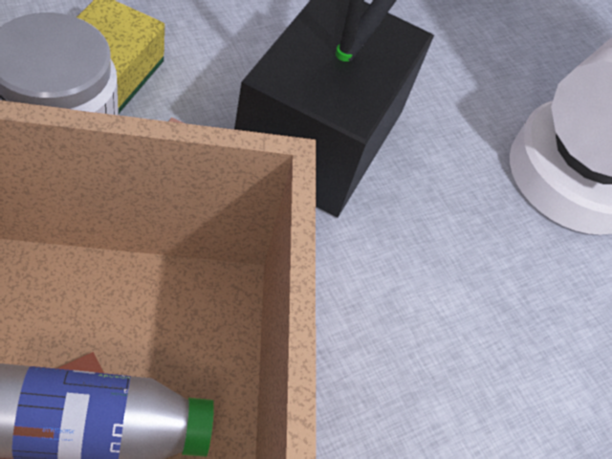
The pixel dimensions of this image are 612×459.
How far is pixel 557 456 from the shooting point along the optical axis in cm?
45.9

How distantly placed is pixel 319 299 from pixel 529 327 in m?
0.15

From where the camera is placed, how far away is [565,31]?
0.70m

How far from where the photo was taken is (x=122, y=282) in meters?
0.47

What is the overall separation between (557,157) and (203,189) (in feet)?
0.92

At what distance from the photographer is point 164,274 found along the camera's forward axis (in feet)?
1.56

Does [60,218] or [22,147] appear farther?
[60,218]

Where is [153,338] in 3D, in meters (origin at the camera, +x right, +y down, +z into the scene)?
(-0.093, 0.066, 0.451)

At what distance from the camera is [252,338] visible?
463mm

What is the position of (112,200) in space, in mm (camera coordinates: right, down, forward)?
(-114, -17, 434)

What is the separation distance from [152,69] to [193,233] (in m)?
0.17

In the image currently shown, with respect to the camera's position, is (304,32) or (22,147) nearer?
(22,147)

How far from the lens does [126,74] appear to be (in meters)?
0.53

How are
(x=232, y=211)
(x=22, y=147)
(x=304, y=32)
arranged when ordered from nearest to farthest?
(x=22, y=147) → (x=232, y=211) → (x=304, y=32)

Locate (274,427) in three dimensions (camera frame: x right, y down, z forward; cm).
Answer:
(-1.5, 9.5, 35.3)

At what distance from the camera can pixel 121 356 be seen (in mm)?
441

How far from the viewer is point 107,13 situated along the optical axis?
1.791 feet

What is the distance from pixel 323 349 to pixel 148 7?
1.087 feet

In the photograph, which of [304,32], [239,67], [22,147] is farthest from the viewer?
[239,67]

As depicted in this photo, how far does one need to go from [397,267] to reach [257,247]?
0.342 feet

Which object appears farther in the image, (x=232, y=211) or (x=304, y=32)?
(x=304, y=32)

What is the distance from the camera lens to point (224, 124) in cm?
56.0

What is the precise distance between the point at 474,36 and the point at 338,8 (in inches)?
7.70
